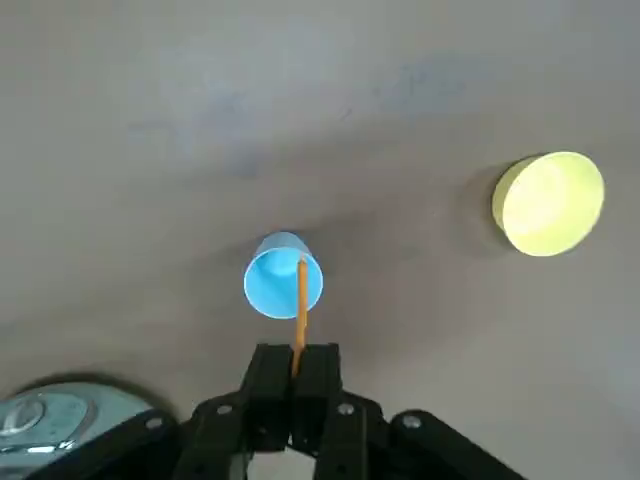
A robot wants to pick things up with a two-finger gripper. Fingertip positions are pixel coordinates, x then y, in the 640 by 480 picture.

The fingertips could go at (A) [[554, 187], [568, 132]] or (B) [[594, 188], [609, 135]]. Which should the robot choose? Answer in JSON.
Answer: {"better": "A", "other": "finger_hits_object"}

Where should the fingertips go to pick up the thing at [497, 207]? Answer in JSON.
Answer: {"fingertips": [[494, 253], [525, 213]]}

